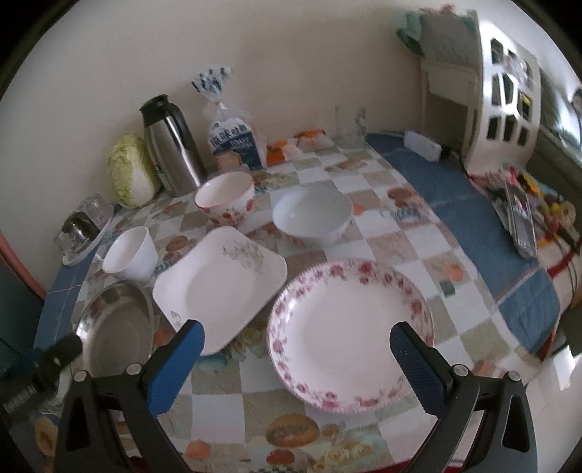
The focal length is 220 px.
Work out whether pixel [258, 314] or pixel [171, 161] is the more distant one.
Pixel [171, 161], it's more distant.
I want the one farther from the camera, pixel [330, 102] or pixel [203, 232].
Pixel [330, 102] is further away.
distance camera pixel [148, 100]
Estimated at 35 centimeters.
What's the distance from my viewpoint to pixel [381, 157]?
Its depth is about 49 centimeters.
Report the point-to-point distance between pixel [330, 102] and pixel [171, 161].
Roughly 46 centimeters.
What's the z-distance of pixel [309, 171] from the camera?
The depth is 49 centimeters.
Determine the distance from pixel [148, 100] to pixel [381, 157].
Just about 60 centimeters.
